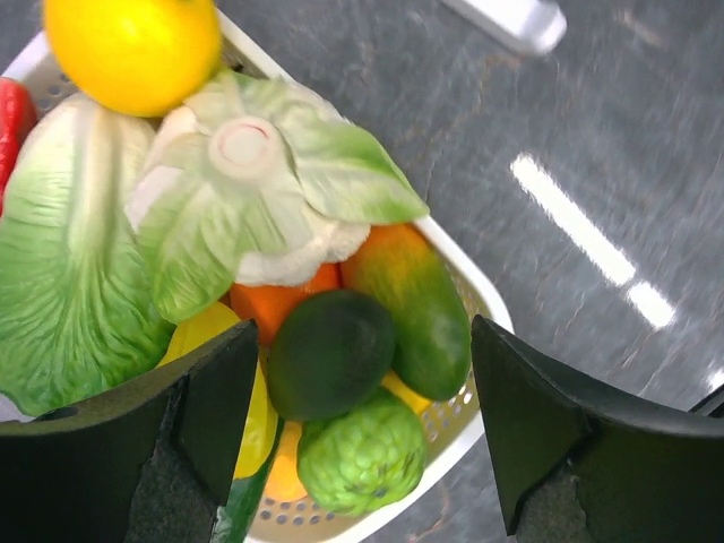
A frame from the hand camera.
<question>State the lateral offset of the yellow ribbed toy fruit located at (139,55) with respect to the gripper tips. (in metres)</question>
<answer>Left: 0.104m</answer>
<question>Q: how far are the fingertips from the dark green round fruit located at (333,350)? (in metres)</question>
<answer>About 0.059m</answer>
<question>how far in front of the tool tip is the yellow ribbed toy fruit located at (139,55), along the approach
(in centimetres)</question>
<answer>About 12.7cm</answer>
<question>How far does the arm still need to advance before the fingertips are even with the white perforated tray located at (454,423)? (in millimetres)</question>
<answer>About 24mm</answer>
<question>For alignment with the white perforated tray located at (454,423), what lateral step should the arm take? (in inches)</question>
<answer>Right: 2.2in</answer>
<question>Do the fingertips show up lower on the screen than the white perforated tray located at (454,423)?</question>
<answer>No</answer>
